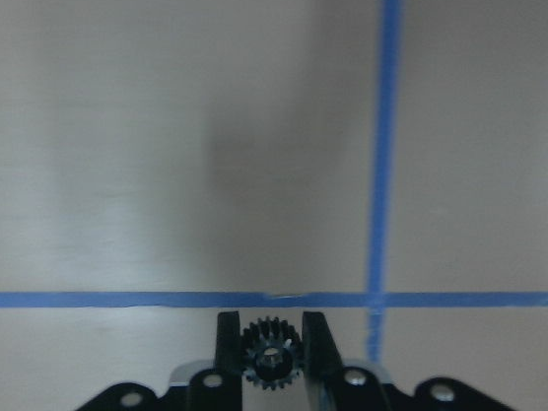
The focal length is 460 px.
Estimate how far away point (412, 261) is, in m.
0.271
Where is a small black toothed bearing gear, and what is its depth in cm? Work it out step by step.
Position in the image: (273, 347)
Endpoints: (272, 319), (272, 389)
Size in pixels = 389 - 319 = 70 px
Physical size ≈ 2.3 cm
Distance = focal length × physical size / size in pixels = 460 × 2.3 / 70 = 15.1 cm
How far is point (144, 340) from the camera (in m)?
0.278
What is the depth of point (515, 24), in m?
0.234
